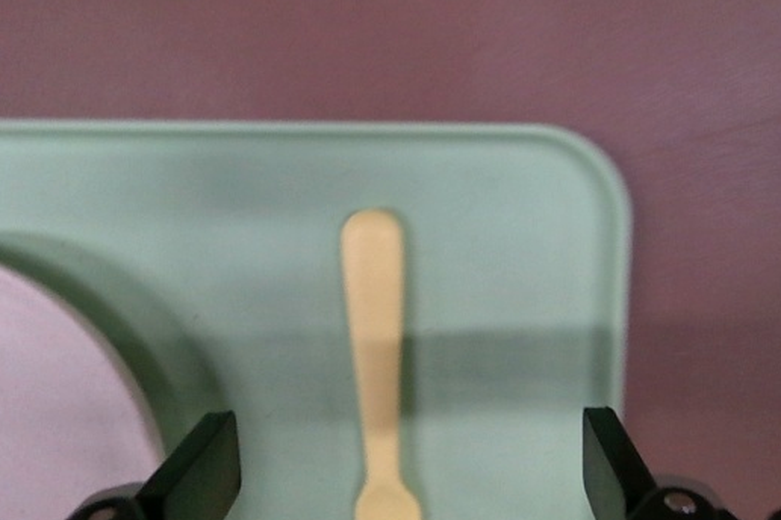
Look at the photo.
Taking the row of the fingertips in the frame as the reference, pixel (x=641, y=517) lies below it.
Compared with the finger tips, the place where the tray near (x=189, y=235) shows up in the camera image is higher.
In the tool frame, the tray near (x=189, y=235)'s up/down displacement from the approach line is 4.2 centimeters up.
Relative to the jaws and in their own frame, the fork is 1.3 centimeters left, 6.4 centimeters down and 5.6 centimeters forward.
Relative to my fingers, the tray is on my left.
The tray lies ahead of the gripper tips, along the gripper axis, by 6.6 centimeters.
